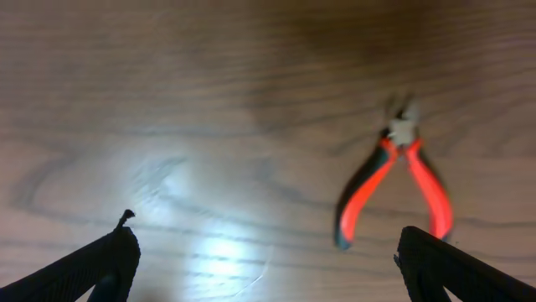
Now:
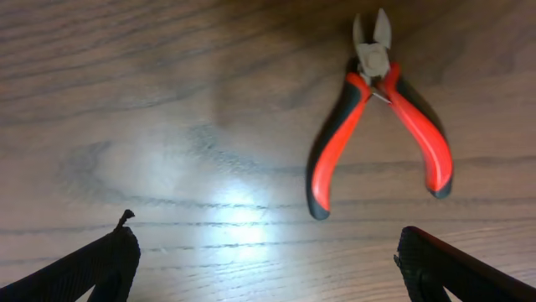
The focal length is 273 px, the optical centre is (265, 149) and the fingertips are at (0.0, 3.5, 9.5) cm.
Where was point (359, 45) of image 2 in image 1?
[392, 120]
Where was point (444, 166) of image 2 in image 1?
[446, 220]
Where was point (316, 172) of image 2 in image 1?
[345, 209]
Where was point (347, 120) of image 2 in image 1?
[377, 172]
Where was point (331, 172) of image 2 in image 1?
[358, 211]
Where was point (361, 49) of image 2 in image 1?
[393, 123]
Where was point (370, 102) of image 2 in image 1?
[395, 162]
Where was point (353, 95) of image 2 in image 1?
[383, 155]
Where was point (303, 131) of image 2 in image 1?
[339, 176]
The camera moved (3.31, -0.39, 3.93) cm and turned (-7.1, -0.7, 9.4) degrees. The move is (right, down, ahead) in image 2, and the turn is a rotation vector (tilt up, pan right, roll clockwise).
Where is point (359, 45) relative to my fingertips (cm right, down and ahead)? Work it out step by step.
Match in image 1: (392, 120)
Lens distortion: small
With the camera's turn undone = (392, 120) rotated by (7.1, 0.7, -9.4) degrees = (390, 63)
Shift in x = 390 - 359 = 31 px
Pixels from centre = 390 - 265 = 125 px
Depth = (focal length * move right - pixels from centre * move ahead) / shift = (273 * 3.31 - 125 * 3.93) / 31 = (903.63 - 491.25) / 31 = 412.38 / 31 = 13.3 cm
Right of the camera = (x - centre x) * depth / focal length = (359 - 265) * 13.3 / 273 = 4.6 cm
Down from the camera = (y - centre y) * depth / focal length = (45 - 149) * 13.3 / 273 = -5.1 cm
Offset = (right, down, depth) - fingertips = (4.6, -5.1, 13.3) - (0.0, 3.5, 9.5) = (4.6, -8.6, 3.8) cm
Between the fingers? no
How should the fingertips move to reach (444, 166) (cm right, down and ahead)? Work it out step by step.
Match in image 1: (446, 220)
Lens distortion: small, but there's too little parallax to triangulate reliably
Estimated depth ~ 14.2 cm
Right of the camera = (x - centre x) * depth / focal length = (444 - 265) * 14.2 / 273 = 9.3 cm
Down from the camera = (y - centre y) * depth / focal length = (166 - 149) * 14.2 / 273 = 0.9 cm
Offset = (right, down, depth) - fingertips = (9.3, 0.9, 14.2) - (0.0, 3.5, 9.5) = (9.3, -2.6, 4.7) cm
Between the fingers? no
